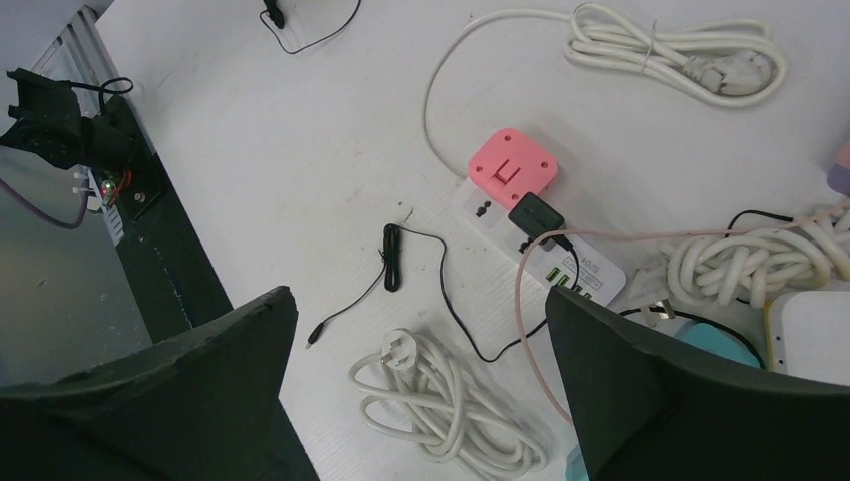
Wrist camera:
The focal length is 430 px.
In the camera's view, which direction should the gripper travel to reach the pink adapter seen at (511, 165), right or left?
right

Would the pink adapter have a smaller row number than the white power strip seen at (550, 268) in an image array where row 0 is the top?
yes

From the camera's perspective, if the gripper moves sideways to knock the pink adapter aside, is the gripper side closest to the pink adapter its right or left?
right

